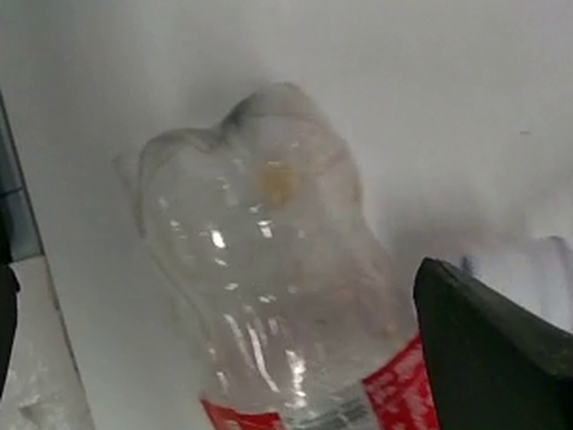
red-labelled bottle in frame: Yes.
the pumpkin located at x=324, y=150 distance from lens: Not in frame.
